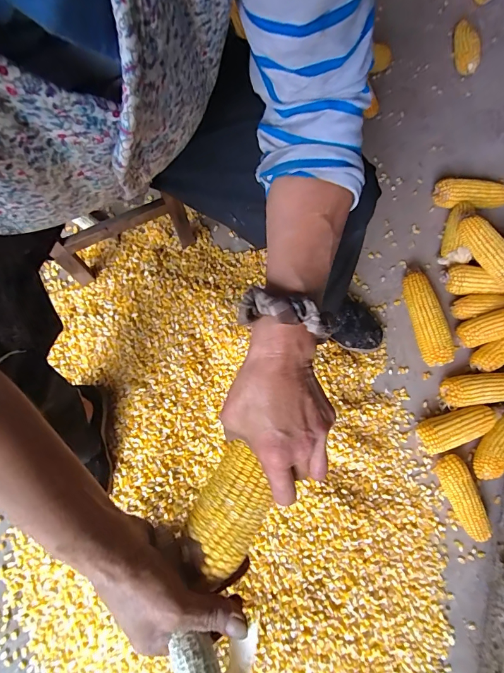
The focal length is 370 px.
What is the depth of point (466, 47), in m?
0.887
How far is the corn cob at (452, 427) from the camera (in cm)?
70.1
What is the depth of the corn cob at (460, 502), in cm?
68.0
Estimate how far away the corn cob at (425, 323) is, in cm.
75.1
